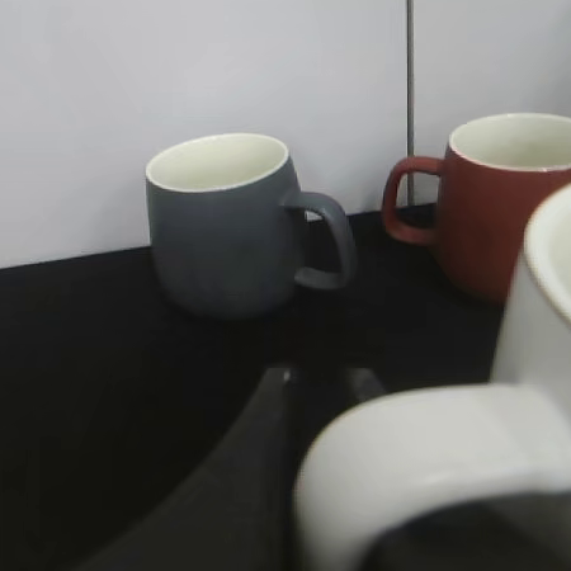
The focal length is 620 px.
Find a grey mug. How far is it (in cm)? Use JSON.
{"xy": [226, 202], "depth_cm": 30.7}
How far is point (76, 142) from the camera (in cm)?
38.7
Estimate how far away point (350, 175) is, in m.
0.424
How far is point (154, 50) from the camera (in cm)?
36.8
